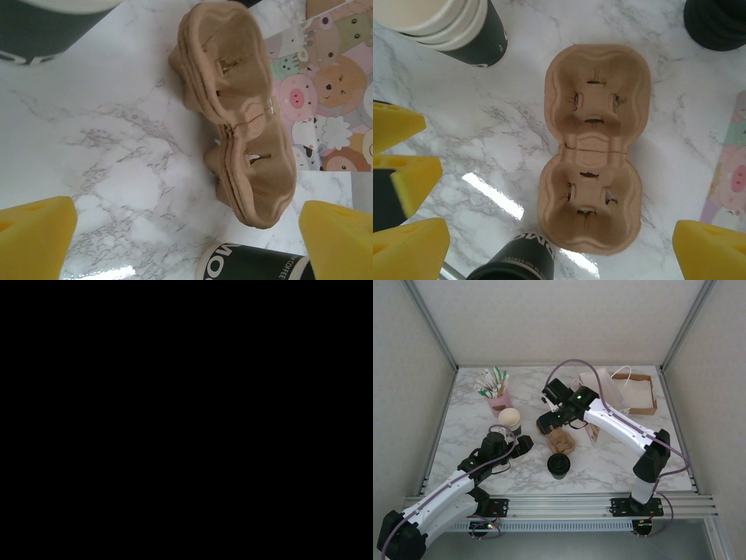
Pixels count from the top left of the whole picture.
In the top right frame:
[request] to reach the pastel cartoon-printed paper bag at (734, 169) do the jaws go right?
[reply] Yes
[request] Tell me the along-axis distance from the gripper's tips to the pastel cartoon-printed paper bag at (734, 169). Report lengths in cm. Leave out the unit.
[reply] 16.5
